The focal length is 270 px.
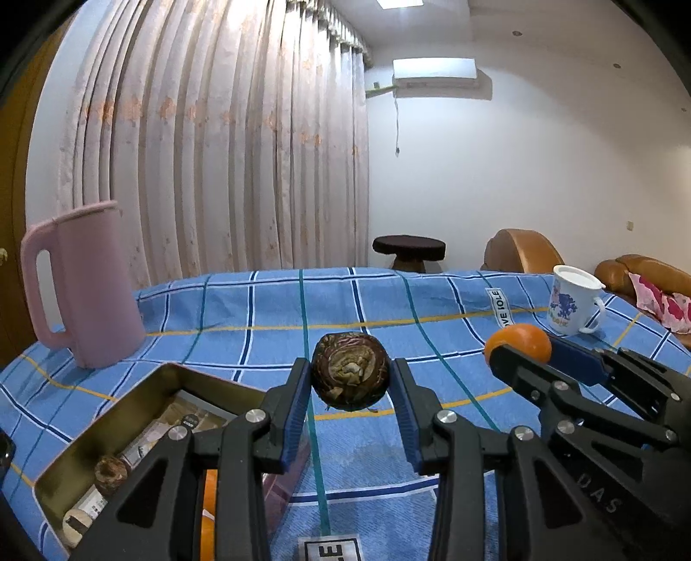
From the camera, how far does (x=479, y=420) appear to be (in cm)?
19.8

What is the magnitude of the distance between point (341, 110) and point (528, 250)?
1.753 meters

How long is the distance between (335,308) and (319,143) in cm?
172.2

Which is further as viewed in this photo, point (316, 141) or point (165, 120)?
point (316, 141)

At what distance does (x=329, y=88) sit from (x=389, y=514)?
230.4cm

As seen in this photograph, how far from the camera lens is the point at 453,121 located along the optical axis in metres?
1.948

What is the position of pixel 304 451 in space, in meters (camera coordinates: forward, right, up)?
(0.162, -0.030, -0.107)

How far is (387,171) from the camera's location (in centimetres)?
239.6

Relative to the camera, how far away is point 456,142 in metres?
2.020

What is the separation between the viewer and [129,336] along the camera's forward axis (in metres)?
0.275

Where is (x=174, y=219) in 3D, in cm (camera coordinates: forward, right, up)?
(83.9, -67.3, 30.3)

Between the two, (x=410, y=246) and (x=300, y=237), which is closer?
(x=300, y=237)

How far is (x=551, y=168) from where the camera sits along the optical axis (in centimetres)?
169.7

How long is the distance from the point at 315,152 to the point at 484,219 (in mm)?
1620

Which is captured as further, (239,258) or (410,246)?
(410,246)

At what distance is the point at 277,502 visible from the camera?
0.117 meters

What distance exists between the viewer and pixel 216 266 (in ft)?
3.763

